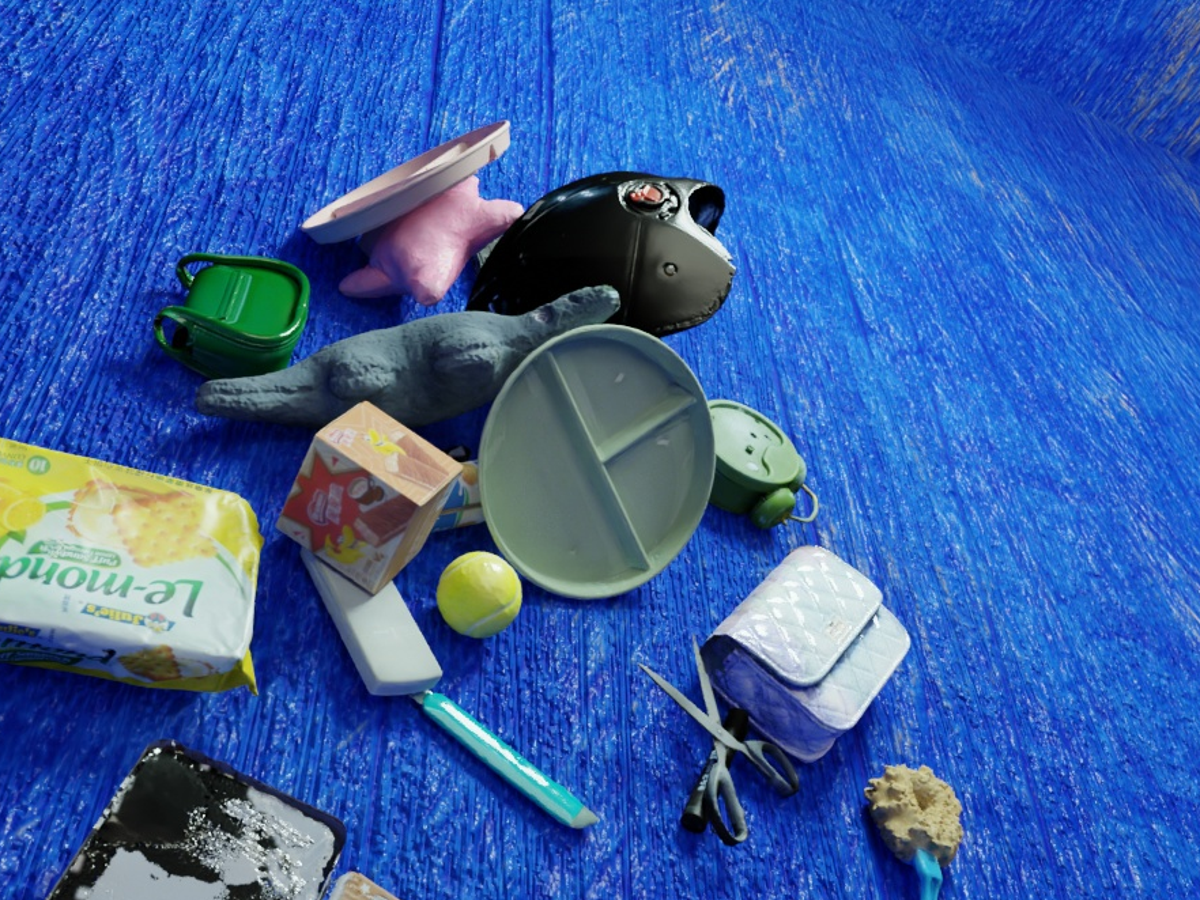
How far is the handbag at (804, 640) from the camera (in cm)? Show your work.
Edges: (878, 588), (751, 720)
Physical size across the line of sight ≈ 15.7 cm
Apparent size = √((878 − 751)² + (720 − 588)²) = 183 px
Focal length ≈ 1250 px
Depth = focal length × physical size / apparent size = 1250 × 15.7 / 183 = 107.2 cm
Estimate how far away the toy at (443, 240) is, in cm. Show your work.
Edges: (475, 176), (359, 298)
Physical size across the line of sight ≈ 16.7 cm
Apparent size = √((475 − 359)² + (298 − 176)²) = 168 px
Depth = focal length × physical size / apparent size = 1250 × 16.7 / 168 = 124.3 cm
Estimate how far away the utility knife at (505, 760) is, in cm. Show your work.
Edges: (418, 694), (588, 825)
Physical size across the line of sight ≈ 15.4 cm
Apparent size = √((588 − 418)² + (825 − 694)²) = 215 px
Depth = focal length × physical size / apparent size = 1250 × 15.4 / 215 = 89.5 cm
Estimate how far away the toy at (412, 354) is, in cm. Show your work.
Edges: (198, 410), (621, 303)
Physical size across the line of sight ≈ 36.7 cm
Apparent size = √((621 − 198)² + (410 − 303)²) = 436 px
Depth = focal length × physical size / apparent size = 1250 × 36.7 / 436 = 105.2 cm
